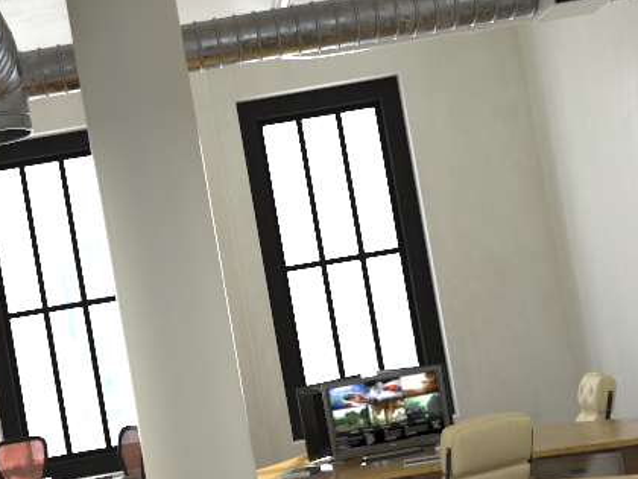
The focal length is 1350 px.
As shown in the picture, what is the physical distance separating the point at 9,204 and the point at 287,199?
14.1 ft

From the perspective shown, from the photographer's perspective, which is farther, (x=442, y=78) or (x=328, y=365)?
(x=328, y=365)

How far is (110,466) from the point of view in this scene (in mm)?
12708

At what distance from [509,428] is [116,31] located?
10.3 ft

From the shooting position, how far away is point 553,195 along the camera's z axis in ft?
42.3

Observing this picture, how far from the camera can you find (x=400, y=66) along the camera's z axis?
43.1 feet

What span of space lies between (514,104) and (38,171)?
854 centimetres

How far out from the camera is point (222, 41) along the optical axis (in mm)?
8808

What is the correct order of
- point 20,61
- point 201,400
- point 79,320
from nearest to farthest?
point 201,400 → point 20,61 → point 79,320

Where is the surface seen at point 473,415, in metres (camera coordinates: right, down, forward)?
(1.45, 1.68, 12.91)

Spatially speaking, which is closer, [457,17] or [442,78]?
[457,17]

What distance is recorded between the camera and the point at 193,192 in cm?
625

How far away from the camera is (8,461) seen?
11734 mm

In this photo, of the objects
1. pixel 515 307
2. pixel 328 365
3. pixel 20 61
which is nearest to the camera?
pixel 20 61

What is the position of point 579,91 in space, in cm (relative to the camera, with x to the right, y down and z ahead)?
(216, -122, 1172)

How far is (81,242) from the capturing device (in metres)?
19.5

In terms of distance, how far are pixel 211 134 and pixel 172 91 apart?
6401mm

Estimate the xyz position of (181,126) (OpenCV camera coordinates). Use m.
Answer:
(-0.64, -0.52, 6.27)

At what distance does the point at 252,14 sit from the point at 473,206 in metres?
4.74

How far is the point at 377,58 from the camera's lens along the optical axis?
13.1m

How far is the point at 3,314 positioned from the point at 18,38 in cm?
303

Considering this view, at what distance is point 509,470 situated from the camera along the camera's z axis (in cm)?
763
